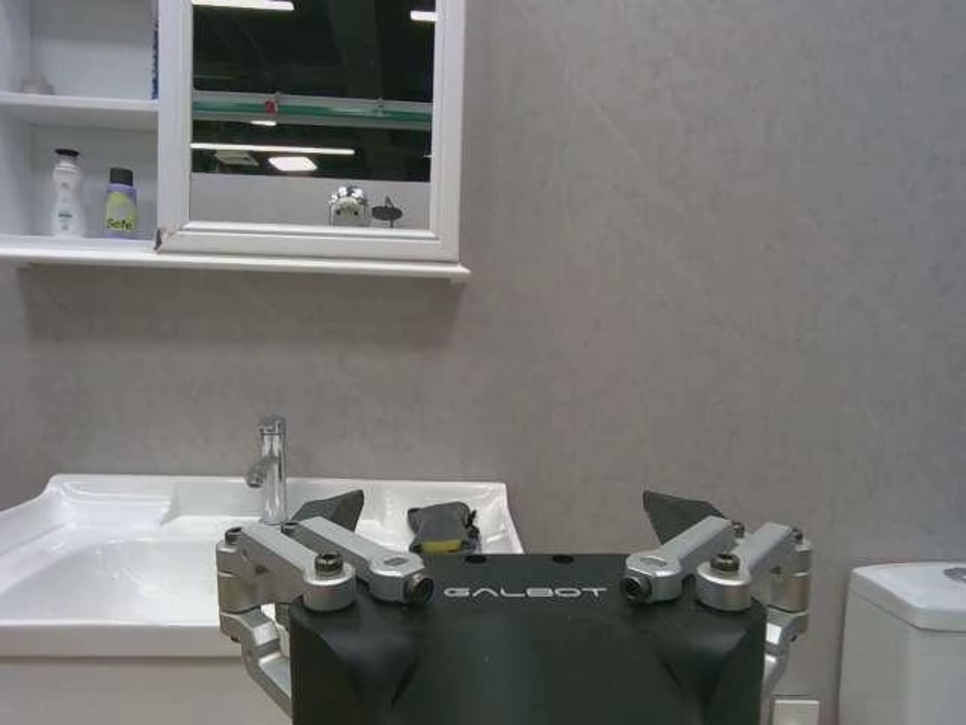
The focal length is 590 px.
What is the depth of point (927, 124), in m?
1.081
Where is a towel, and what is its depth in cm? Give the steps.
Position in the image: (444, 526)
Edges: (412, 532), (477, 526)
Size in pixels = sqrt((477 - 412)**2 + (532 - 526)**2) = 65 px
Real size ~ 10.4 cm
Depth = focal length * real size / size in pixels = 590 * 10.4 / 65 = 94.4 cm
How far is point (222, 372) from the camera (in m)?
1.036
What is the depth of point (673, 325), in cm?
107.6
